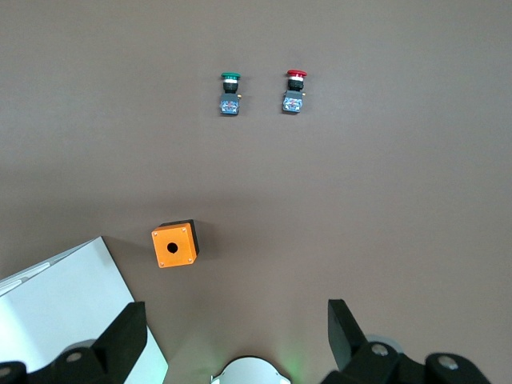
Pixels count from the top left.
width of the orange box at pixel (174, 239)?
87 millimeters

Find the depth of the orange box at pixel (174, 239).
619 millimeters

